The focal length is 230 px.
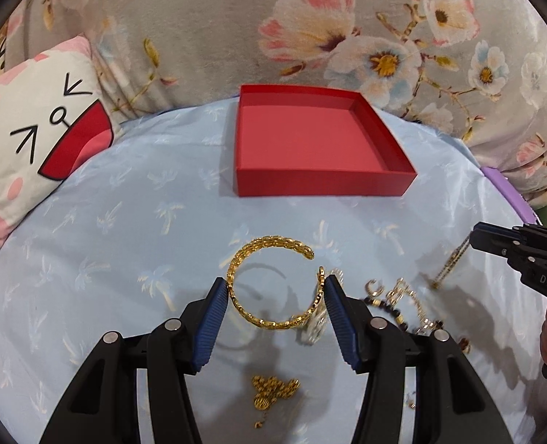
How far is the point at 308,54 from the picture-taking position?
343 mm

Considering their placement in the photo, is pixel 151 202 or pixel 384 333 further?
pixel 151 202

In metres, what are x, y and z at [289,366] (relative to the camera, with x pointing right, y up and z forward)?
(0.012, -0.109, 0.144)

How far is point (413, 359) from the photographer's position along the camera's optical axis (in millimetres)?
57

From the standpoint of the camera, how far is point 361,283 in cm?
19.9

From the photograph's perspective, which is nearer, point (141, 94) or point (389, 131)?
point (389, 131)

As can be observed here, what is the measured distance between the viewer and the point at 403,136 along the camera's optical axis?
383mm

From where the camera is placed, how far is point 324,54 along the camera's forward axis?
34.2 centimetres

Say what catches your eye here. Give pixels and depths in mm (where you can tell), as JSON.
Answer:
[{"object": "bracelet", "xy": [450, 262]}, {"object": "gold open bangle", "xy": [259, 277]}, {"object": "empty red box", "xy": [310, 145], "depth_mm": 340}, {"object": "gold chain", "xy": [274, 390]}, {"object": "cat pillow", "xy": [37, 142]}]

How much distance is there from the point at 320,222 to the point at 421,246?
0.440 feet

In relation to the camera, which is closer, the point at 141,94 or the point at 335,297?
the point at 335,297

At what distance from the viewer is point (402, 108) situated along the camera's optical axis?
1.421ft

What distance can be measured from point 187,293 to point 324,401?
14.5 cm

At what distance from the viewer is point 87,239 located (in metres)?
0.20

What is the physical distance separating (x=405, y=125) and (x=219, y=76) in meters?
0.42

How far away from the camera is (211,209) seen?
254mm

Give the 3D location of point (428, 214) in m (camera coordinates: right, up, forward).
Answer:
(0.229, 0.010, 0.273)

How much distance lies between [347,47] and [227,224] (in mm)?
405
